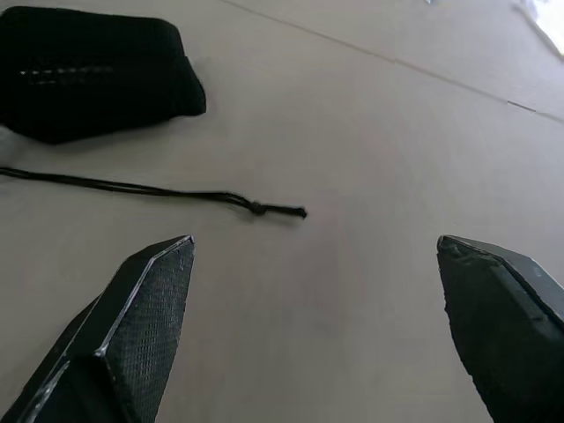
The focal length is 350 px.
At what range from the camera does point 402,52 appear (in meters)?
0.285

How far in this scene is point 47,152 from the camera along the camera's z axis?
171 millimetres

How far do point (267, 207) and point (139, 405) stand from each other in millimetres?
109

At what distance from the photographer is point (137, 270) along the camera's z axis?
0.072m

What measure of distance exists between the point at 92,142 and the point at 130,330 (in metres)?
0.149

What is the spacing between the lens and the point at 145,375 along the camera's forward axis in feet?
0.218

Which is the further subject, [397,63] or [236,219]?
[397,63]

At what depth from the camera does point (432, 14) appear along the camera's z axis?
0.335 m

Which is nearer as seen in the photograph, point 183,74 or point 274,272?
point 274,272

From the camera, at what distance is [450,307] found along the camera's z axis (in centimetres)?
9.0

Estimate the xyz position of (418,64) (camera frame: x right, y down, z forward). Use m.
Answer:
(0.114, -0.119, 0.276)

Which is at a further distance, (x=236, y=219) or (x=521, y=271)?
(x=236, y=219)

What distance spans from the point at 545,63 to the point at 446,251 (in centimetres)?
31.0

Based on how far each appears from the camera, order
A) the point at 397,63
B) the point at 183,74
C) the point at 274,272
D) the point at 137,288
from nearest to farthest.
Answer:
the point at 137,288
the point at 274,272
the point at 183,74
the point at 397,63

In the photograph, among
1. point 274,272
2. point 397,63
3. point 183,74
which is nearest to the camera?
point 274,272

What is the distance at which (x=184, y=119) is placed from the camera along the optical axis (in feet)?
0.652

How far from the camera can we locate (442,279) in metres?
0.097

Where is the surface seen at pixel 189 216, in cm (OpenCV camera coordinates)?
(-4.0, 0.2, 15.6)

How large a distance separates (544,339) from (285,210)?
116 mm

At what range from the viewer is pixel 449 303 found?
91 mm

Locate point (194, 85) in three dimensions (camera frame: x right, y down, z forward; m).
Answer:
(-0.050, -0.076, 0.208)

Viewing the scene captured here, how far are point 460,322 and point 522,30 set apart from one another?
1.222 ft
